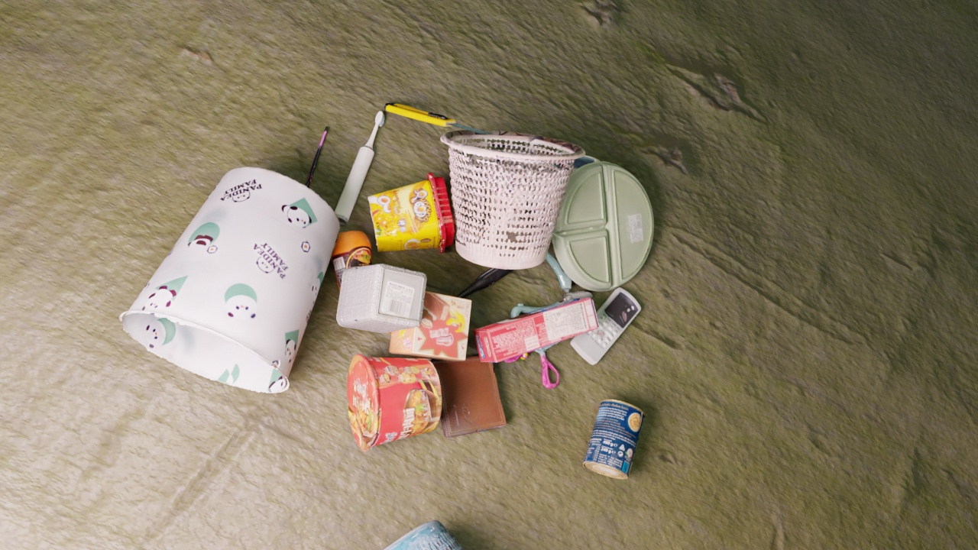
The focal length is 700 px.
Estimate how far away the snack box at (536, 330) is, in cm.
114.0
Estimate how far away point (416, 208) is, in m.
1.079
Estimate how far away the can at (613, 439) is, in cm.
113.9
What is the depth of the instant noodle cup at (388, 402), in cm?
103.2
